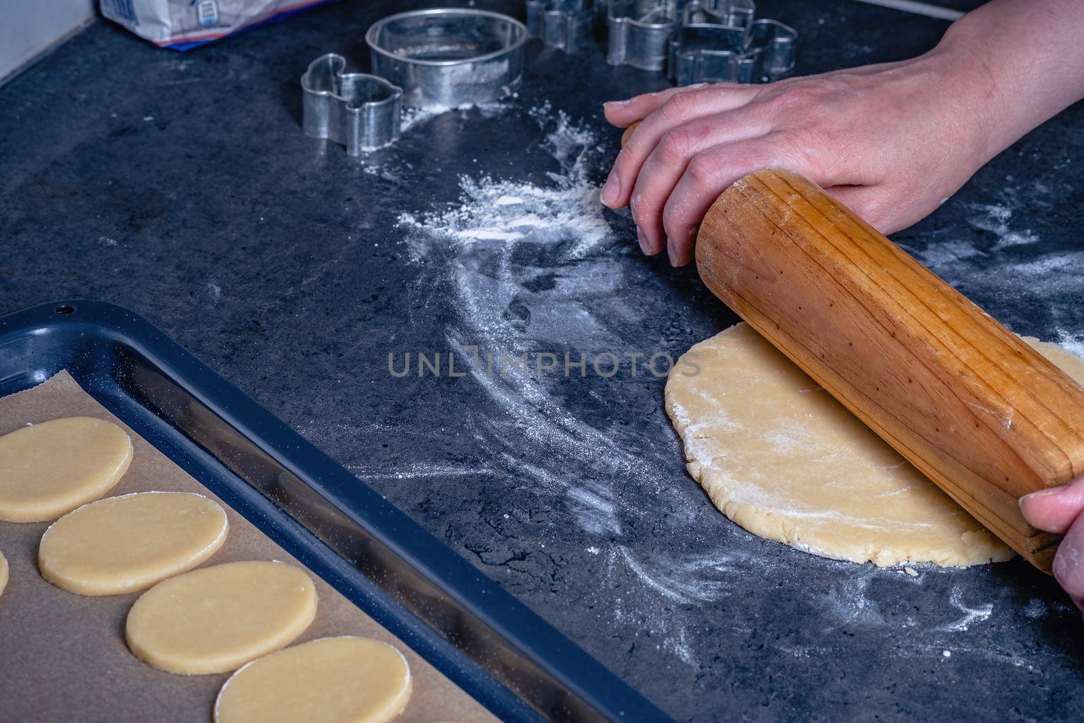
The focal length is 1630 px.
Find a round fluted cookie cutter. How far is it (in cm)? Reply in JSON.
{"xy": [448, 55], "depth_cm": 86.1}
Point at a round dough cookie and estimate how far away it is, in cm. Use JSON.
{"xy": [220, 616], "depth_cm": 53.7}
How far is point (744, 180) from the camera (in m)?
0.644
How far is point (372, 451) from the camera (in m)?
0.610
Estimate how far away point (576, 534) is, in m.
0.583
